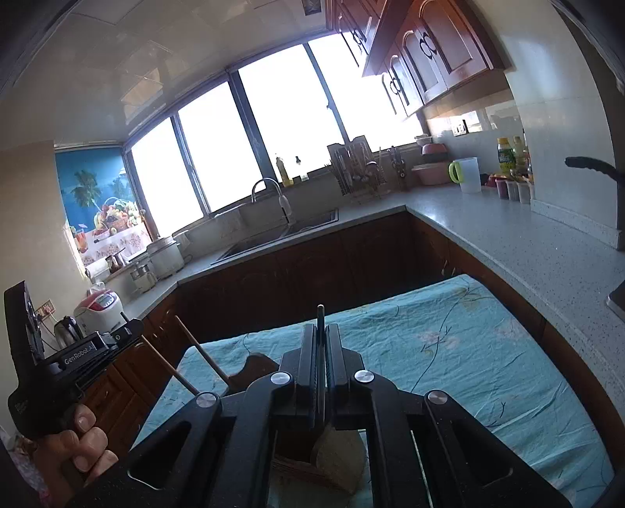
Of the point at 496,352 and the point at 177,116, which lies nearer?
the point at 496,352

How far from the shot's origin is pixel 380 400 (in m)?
0.07

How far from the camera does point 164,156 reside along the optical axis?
173.4 cm

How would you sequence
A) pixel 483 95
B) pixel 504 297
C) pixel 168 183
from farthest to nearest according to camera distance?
pixel 168 183 > pixel 483 95 > pixel 504 297

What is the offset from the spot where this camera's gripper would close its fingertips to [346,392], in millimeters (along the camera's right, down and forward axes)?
(9, 6, -55)

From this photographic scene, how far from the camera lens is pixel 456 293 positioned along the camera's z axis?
1.444ft

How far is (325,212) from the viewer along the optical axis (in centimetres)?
156.6

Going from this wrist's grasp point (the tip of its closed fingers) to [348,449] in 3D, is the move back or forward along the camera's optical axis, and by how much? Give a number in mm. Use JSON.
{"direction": "forward", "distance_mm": 48}

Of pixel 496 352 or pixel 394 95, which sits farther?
pixel 394 95

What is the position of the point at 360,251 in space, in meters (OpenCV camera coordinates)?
(0.217, -0.082, 1.198)

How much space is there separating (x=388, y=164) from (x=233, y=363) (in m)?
1.39

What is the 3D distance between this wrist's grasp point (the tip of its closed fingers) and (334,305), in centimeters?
121.6

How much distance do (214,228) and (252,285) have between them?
2.494ft

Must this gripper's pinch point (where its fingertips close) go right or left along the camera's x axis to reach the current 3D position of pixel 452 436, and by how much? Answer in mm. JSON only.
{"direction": "right", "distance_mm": 37}

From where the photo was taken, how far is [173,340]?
117.9 cm

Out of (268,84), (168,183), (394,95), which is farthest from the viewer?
(168,183)

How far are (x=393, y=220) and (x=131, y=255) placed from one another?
81.89 inches

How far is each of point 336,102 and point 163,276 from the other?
1881mm

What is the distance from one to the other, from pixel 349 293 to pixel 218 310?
0.82 meters

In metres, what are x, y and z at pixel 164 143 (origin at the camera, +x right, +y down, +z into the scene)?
(-1.428, -1.160, 1.682)

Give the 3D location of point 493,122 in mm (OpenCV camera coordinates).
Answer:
(834, -691, 746)

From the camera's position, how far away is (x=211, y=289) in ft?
4.44

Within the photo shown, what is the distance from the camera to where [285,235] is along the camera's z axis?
4.484 feet

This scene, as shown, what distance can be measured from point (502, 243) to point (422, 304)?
0.854ft

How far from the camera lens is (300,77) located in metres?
1.46

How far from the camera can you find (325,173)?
1.58m
